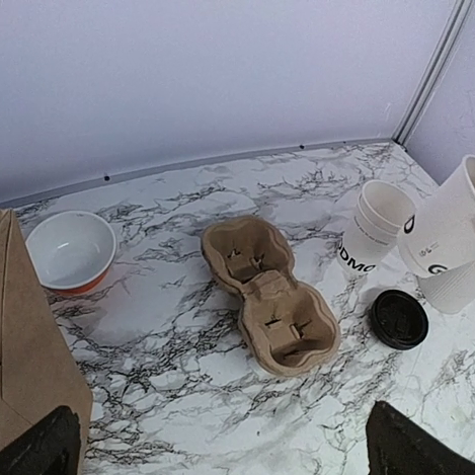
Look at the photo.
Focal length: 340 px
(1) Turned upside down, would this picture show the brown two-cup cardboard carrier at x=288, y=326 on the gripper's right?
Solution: no
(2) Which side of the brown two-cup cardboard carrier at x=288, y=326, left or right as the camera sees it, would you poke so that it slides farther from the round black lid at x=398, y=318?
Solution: right
